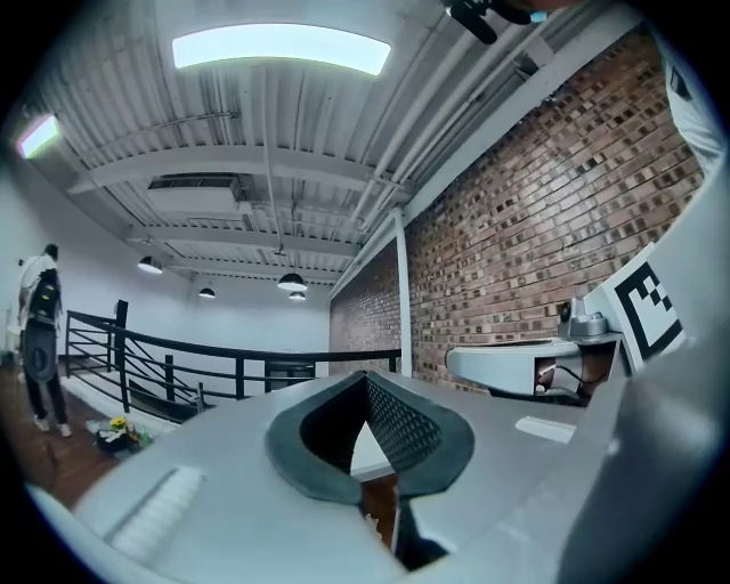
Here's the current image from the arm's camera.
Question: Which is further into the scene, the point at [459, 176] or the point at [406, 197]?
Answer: The point at [406, 197]

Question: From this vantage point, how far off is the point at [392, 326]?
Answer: 2.05 meters

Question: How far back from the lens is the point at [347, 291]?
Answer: 4.34 meters

